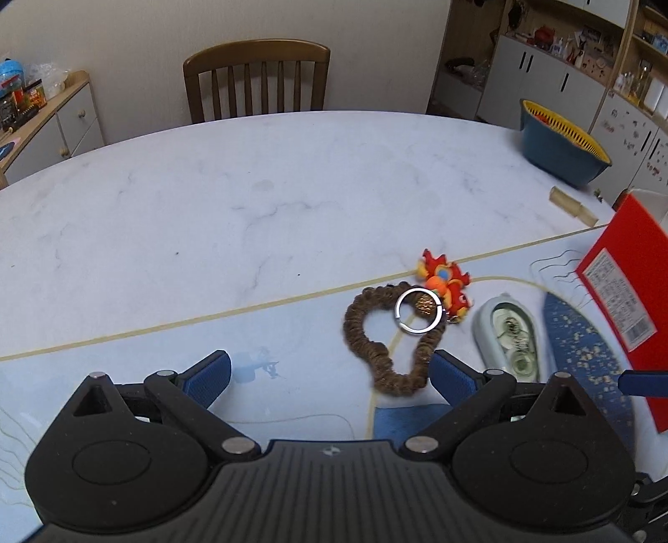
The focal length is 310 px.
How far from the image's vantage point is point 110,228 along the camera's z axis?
0.234 meters

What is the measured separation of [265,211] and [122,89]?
94.4 cm

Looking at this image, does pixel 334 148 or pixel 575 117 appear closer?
pixel 334 148

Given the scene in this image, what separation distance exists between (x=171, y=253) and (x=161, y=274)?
0.070 feet

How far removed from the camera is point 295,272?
22.2 cm

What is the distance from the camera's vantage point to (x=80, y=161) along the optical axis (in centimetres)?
30.8

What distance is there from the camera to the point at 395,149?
14.03 inches

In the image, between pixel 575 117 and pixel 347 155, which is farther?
pixel 575 117

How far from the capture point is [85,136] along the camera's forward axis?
2.083 ft

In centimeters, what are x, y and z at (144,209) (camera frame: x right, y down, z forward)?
(-17.5, -6.5, 25.2)

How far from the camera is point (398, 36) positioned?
0.898m

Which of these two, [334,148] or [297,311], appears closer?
[297,311]

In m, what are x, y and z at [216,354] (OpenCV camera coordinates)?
(-0.053, 0.035, 0.136)

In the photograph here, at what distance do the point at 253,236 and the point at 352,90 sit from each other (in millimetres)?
1061

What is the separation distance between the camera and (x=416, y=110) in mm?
1196

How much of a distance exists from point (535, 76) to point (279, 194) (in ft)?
7.889

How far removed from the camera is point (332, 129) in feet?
1.227

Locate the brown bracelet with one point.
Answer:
(390, 338)
